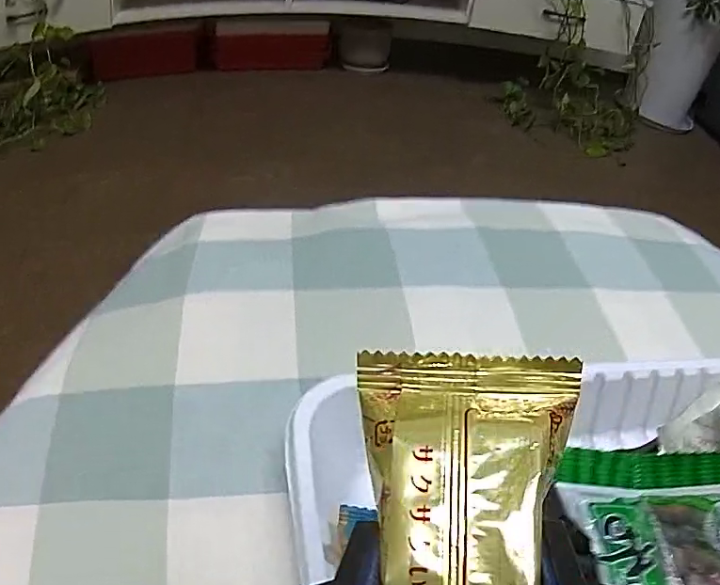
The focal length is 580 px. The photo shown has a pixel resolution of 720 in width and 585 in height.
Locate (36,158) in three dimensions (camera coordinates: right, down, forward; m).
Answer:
(-0.823, -0.366, 1.286)

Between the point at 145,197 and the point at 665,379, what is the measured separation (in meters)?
1.133

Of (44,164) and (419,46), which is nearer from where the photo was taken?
(44,164)

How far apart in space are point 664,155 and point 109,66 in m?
1.704

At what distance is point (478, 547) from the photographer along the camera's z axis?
100mm

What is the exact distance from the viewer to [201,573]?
7.18 inches

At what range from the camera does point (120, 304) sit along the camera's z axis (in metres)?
0.289

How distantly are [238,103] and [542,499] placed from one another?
1.544 metres

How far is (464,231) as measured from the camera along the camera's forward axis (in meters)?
0.346

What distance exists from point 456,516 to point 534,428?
24 mm

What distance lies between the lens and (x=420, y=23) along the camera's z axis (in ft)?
5.732

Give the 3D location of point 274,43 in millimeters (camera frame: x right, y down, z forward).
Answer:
(-274, -746, 1622)

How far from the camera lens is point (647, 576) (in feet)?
0.424

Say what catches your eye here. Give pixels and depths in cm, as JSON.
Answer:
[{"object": "gold snack packet", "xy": [467, 544], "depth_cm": 10.0}, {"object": "white tray", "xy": [312, 440], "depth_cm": 19.7}, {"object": "green packet", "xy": [664, 534], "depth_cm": 13.6}, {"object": "green-and-white checked cloth", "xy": [119, 393], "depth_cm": 23.8}]

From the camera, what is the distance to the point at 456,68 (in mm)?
1811

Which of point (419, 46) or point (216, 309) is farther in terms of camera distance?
point (419, 46)

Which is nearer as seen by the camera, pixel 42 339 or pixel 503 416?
pixel 503 416

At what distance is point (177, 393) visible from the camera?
0.788 ft
